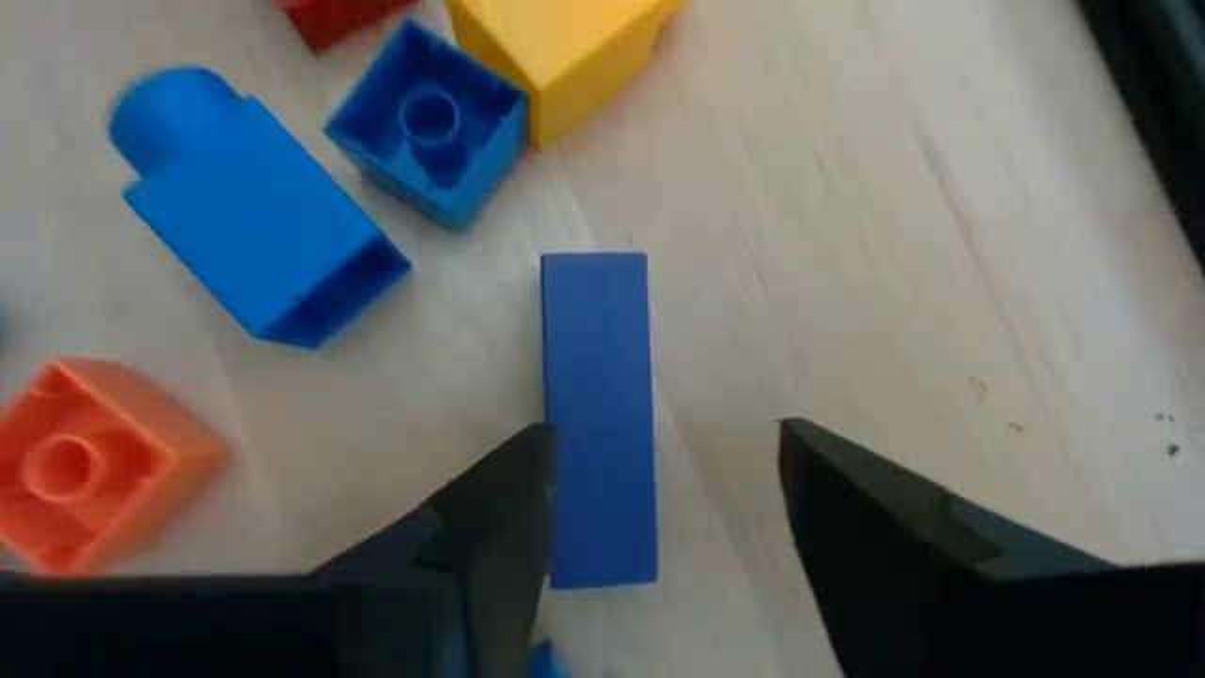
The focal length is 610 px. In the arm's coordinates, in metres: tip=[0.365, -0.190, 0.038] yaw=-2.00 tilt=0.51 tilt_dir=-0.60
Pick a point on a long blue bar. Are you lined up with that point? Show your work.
Long blue bar: pixel (597, 405)
Where the gripper would land: (643, 442)
Offset right in the image ≈ -0.009 m
Offset up in the image ≈ 0.008 m
Image right, in the arm's axes = (cos(yaw), sin(yaw)) = (cos(-2.00), sin(-2.00)) = (-0.416, -0.909)
Image up, in the arm's axes = (-sin(yaw), cos(yaw)) = (0.909, -0.416)
Move = offset right × image right + offset up × image up = -0.009 × (-0.416, -0.909) + 0.008 × (0.909, -0.416) = (0.011, 0.005) m
Goal = tip + move = (0.365, -0.190) + (0.011, 0.005) = (0.376, -0.185) m
Distance to move = √(0.011² + 0.005²) = 0.012 m
Lined up (within 0.02 m)? 0.012 < 0.02, so yes
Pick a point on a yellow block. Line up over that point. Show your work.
Yellow block: pixel (554, 48)
Where the gripper would land: (643, 442)
Offset right in the image ≈ -0.020 m
Offset up in the image ≈ 0.080 m
Image right, in the arm's axes = (cos(yaw), sin(yaw)) = (cos(-2.00), sin(-2.00)) = (-0.416, -0.909)
Image up, in the arm's axes = (-sin(yaw), cos(yaw)) = (0.909, -0.416)
Move = offset right × image right + offset up × image up = -0.020 × (-0.416, -0.909) + 0.080 × (0.909, -0.416) = (0.081, -0.015) m
Goal = tip + move = (0.365, -0.190) + (0.081, -0.015) = (0.446, -0.205) m
Distance to move = √(0.081² + (-0.015)²) = 0.082 m
Lined up already (within 0.02 m)? 0.082 ≥ 0.02, so no
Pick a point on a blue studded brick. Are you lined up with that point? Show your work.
Blue studded brick: pixel (255, 196)
Where the gripper would land: (643, 442)
Offset right in the image ≈ -0.076 m
Offset up in the image ≈ 0.046 m
Image right, in the arm's axes = (cos(yaw), sin(yaw)) = (cos(-2.00), sin(-2.00)) = (-0.416, -0.909)
Image up, in the arm's axes = (-sin(yaw), cos(yaw)) = (0.909, -0.416)
Move = offset right × image right + offset up × image up = -0.076 × (-0.416, -0.909) + 0.046 × (0.909, -0.416) = (0.073, 0.050) m
Goal = tip + move = (0.365, -0.190) + (0.073, 0.050) = (0.438, -0.140) m
Distance to move = √(0.073² + 0.050²) = 0.088 m
Lined up (within 0.02 m)? 0.088 ≥ 0.02, so no
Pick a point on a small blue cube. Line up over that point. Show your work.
Small blue cube: pixel (426, 123)
Where the gripper would land: (643, 442)
Offset right in the image ≈ -0.048 m
Offset up in the image ≈ 0.069 m
Image right, in the arm's axes = (cos(yaw), sin(yaw)) = (cos(-2.00), sin(-2.00)) = (-0.416, -0.909)
Image up, in the arm's axes = (-sin(yaw), cos(yaw)) = (0.909, -0.416)
Move = offset right × image right + offset up × image up = -0.048 × (-0.416, -0.909) + 0.069 × (0.909, -0.416) = (0.083, 0.015) m
Goal = tip + move = (0.365, -0.190) + (0.083, 0.015) = (0.448, -0.175) m
Distance to move = √(0.083² + 0.015²) = 0.084 m
Lined up already (within 0.02 m)? 0.084 ≥ 0.02, so no
